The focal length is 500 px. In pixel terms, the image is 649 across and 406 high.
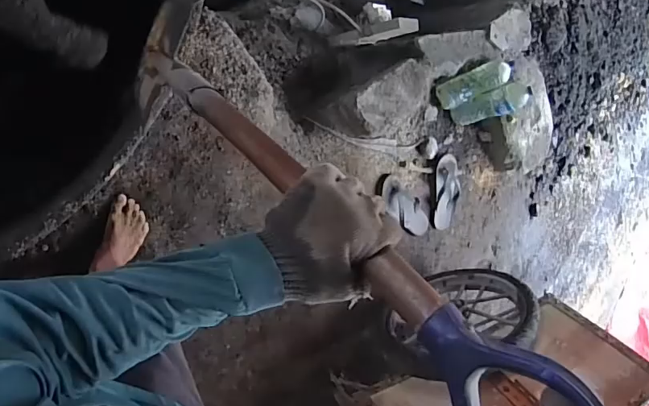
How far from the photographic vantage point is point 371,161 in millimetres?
1520

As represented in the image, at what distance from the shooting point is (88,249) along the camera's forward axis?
1.149 m

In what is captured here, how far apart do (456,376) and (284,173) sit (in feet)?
0.844

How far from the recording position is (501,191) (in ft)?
6.649

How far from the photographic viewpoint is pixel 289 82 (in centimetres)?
152.4

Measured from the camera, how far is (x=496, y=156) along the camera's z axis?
68.22 inches

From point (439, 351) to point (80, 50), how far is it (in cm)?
106.8

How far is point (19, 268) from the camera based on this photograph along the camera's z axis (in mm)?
1060

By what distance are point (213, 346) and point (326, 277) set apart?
1.032 meters

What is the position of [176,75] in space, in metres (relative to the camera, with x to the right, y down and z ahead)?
(-0.192, -0.175, 0.635)

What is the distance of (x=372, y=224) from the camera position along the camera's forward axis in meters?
0.411

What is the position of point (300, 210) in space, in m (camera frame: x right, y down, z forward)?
(-0.020, 0.007, 0.425)

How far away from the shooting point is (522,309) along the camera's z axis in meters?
1.402

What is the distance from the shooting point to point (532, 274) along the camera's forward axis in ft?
7.644

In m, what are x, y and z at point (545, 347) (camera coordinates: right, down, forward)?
(0.725, 0.421, 1.411)

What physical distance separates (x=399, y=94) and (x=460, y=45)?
1.057ft
